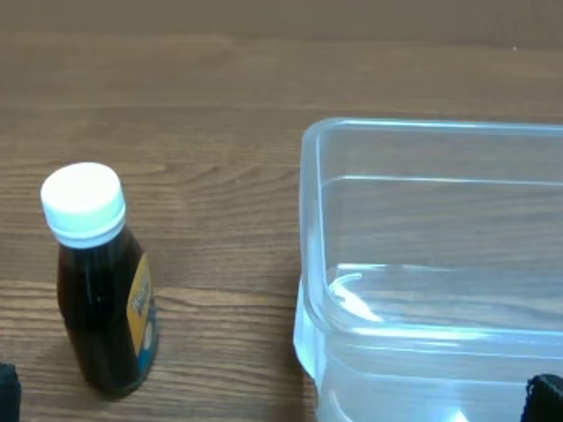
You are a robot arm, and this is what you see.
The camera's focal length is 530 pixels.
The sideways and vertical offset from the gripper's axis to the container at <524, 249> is 0.15 m to the right and 0.09 m down.
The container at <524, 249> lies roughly 0.26 m from the fingertips.
